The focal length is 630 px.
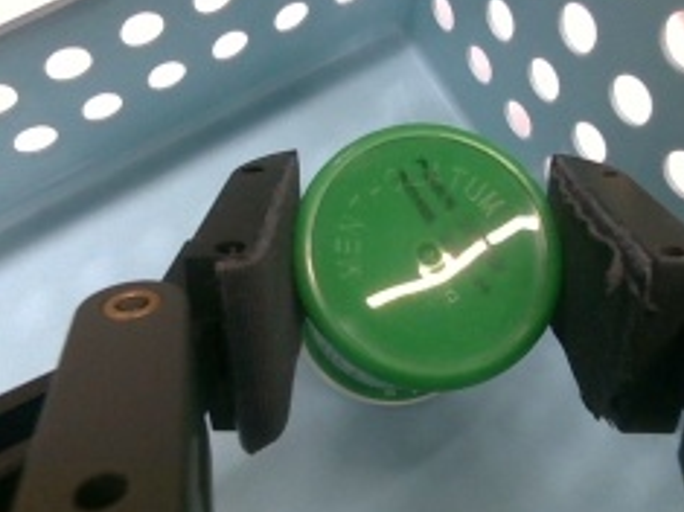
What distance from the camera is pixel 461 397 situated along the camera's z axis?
0.14 m

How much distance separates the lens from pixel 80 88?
5.01 inches

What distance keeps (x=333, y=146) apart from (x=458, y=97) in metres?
0.03

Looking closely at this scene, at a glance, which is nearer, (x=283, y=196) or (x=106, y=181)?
(x=283, y=196)

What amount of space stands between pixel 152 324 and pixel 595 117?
8.3 cm

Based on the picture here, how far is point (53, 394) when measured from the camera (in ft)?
0.21

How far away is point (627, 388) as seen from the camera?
0.261 feet

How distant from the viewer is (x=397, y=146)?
0.10 m

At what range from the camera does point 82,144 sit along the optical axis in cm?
14.2

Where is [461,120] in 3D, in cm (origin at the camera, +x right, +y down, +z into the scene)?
(2.9, -3.3, 15.4)

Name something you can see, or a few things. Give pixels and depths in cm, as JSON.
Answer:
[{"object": "small jar", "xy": [426, 280], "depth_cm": 9.1}]

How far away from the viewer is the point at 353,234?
9.4 cm

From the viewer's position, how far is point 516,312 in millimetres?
89

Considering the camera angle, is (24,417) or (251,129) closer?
(24,417)

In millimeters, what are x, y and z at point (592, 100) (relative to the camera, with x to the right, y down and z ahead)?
(44, -27, 109)

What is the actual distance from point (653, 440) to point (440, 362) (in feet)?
0.26

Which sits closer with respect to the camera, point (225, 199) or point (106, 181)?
point (225, 199)

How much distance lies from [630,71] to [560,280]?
0.04 meters
